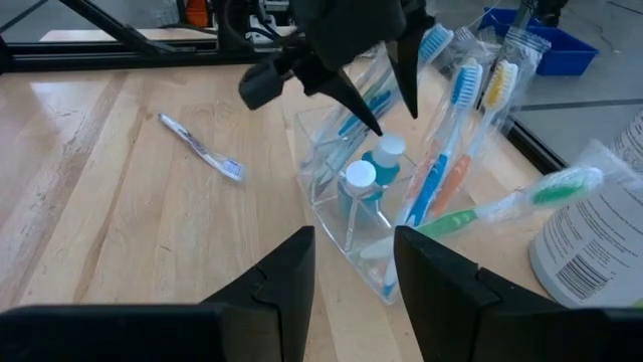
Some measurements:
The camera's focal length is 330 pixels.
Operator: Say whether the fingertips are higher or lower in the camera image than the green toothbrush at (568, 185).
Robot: Lower
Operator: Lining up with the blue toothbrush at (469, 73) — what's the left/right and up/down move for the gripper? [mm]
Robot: 88 mm right, then 48 mm up
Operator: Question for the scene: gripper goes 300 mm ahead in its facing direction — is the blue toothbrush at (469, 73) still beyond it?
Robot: No
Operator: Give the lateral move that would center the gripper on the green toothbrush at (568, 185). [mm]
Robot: 109 mm right
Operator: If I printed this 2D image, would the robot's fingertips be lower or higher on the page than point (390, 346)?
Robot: Higher
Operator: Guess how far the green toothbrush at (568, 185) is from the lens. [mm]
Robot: Approx. 157 mm
